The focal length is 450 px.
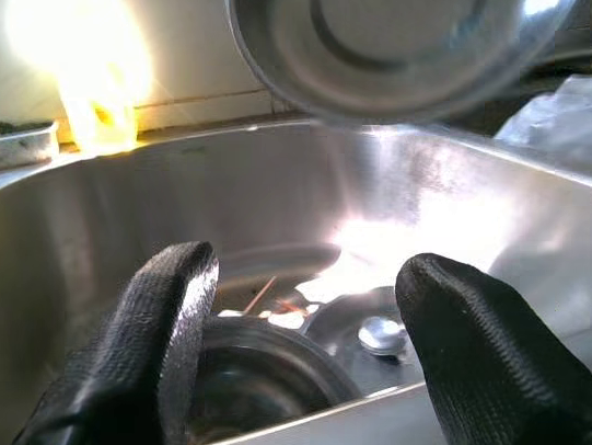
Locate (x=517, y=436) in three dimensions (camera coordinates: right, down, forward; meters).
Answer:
(0.030, 0.029, 0.062)

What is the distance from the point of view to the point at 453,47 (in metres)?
0.223

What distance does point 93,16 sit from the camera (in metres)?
0.518

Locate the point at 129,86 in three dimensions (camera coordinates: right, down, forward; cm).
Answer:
(-20.8, -16.9, 54.9)

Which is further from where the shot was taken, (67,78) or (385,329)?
(67,78)

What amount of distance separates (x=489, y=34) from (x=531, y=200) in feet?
0.504

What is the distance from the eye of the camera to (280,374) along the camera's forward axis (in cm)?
31.9

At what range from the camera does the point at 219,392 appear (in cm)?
31.2

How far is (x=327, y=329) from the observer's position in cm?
42.4

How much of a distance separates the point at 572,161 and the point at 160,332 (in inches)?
13.87

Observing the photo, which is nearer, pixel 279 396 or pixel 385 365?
pixel 279 396

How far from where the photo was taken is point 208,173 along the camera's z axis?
1.833ft

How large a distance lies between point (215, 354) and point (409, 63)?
230 mm

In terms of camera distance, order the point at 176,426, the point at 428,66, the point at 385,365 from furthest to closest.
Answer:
the point at 385,365
the point at 428,66
the point at 176,426

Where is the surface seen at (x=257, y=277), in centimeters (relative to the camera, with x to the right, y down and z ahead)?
(-5.2, 7.4, 59.4)

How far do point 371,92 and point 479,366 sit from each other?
0.175 meters

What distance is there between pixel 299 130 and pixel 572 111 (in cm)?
29.7

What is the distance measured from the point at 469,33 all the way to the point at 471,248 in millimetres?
215

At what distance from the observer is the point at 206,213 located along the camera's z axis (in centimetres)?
57.4

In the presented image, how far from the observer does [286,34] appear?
0.225 metres

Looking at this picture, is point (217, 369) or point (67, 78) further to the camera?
point (67, 78)

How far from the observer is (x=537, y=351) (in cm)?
6.4

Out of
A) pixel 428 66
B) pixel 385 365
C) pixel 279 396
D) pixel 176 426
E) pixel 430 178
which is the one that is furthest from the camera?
pixel 430 178
